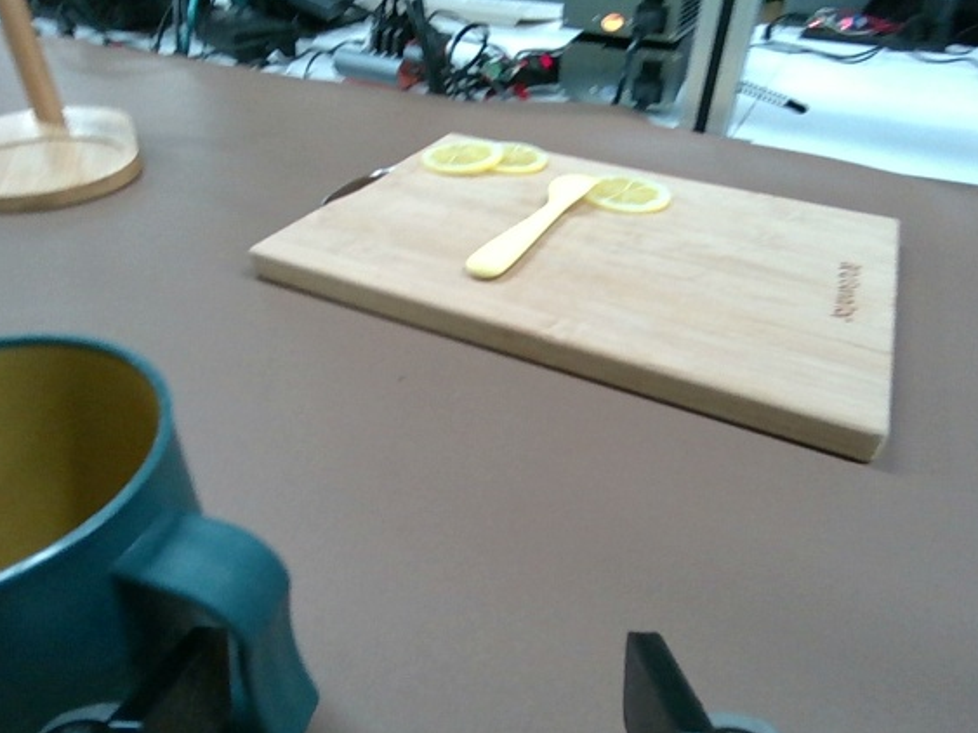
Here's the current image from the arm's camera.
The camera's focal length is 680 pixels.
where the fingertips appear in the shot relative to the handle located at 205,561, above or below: below
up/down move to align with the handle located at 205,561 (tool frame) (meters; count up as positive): +0.037
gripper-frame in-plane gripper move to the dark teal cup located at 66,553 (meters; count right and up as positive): [-0.060, +0.042]
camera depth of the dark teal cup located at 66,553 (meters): 0.116
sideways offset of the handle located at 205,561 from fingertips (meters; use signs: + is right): -0.040
